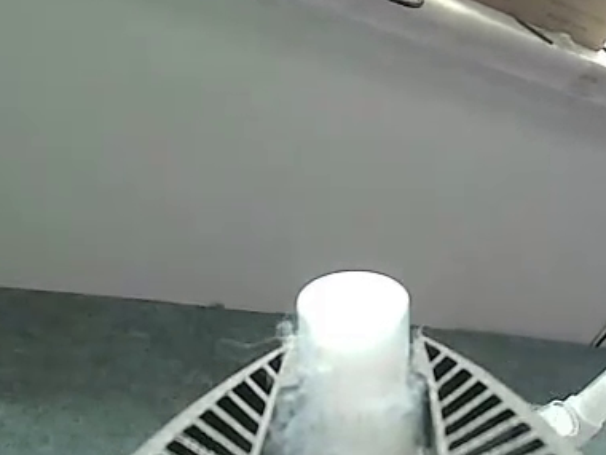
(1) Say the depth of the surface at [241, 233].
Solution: about 57.7cm
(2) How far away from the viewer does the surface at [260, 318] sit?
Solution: about 58.7cm
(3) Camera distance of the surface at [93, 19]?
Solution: about 46.5cm
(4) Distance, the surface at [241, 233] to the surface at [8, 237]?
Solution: about 16.6cm
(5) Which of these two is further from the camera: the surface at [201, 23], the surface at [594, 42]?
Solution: the surface at [594, 42]
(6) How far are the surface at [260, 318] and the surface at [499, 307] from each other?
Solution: about 27.4cm
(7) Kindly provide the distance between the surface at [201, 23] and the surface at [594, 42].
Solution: about 36.2cm
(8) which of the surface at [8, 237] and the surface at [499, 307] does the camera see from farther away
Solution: the surface at [499, 307]
